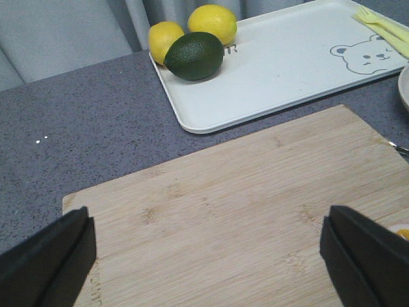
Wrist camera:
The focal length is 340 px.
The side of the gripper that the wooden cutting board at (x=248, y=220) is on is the right.
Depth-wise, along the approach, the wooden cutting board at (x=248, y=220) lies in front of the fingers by sixteen centimetres.
